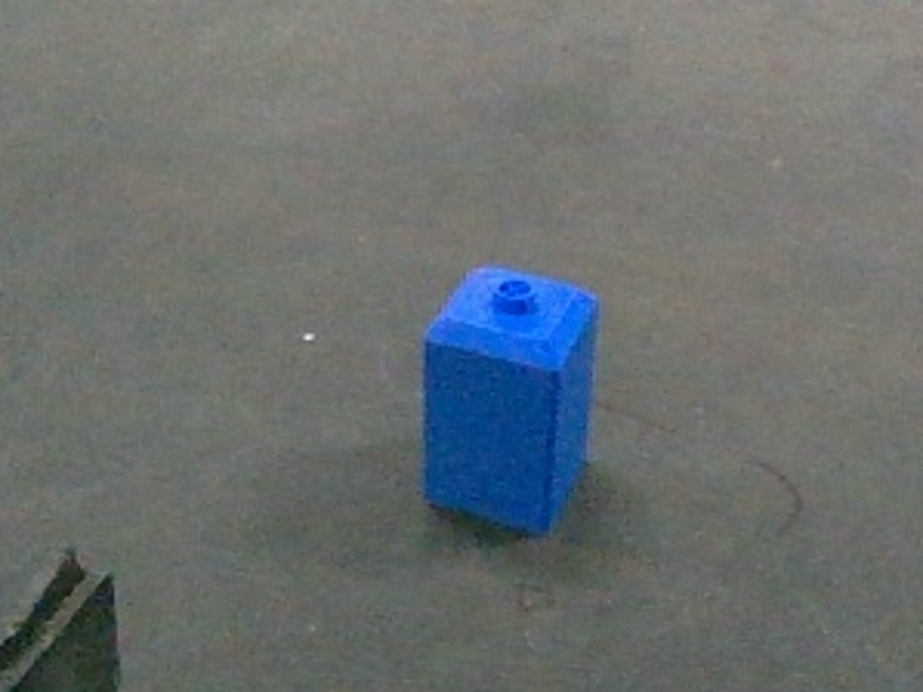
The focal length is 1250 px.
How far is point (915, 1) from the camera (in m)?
0.930
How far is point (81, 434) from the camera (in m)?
0.437
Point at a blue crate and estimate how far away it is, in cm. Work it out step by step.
Position in the image: (507, 359)
Opposite edges: (496, 521), (515, 274)
Apparent size = √((515 − 496)² + (521 − 274)²) = 248 px
True size ≈ 8.0 cm
Depth = focal length × true size ÷ apparent size = 1250 × 8.0 ÷ 248 = 40.3 cm
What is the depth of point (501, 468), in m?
0.390
